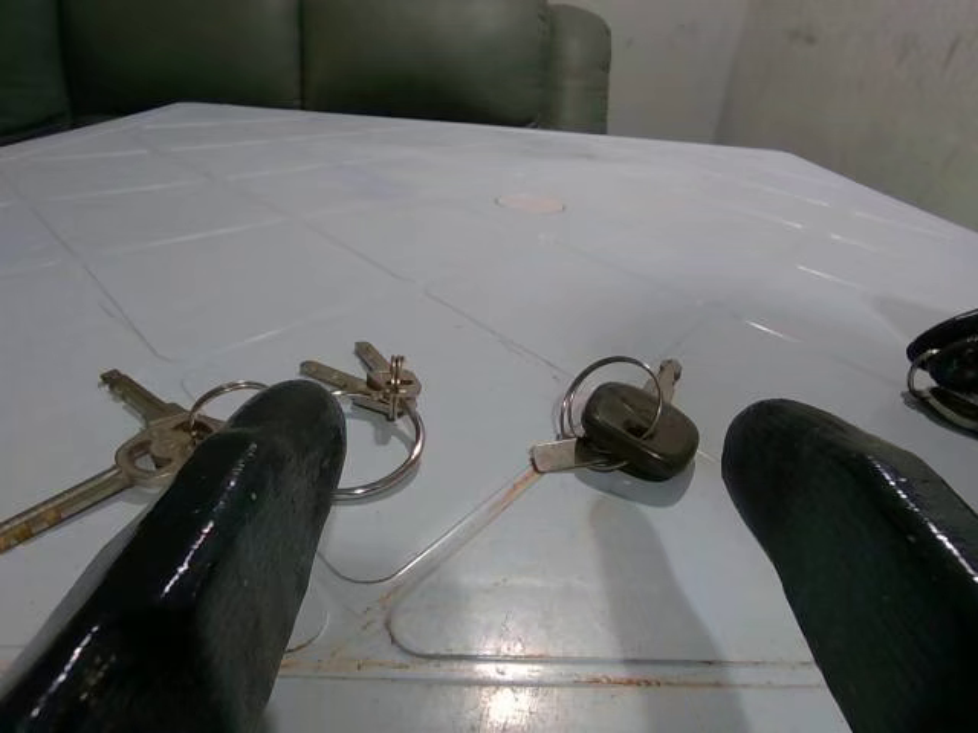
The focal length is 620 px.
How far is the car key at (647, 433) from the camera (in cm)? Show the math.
Real size ≈ 3.3 cm
Endpoints: (600, 386), (682, 468)
Size in the image = sqrt((682 - 600)^2 + (468 - 386)^2) = 116 px
Depth = focal length * real size / size in the image = 620 * 3.3 / 116 = 17.6 cm
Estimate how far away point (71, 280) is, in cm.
25.3
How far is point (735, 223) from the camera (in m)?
0.450
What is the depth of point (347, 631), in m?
0.121
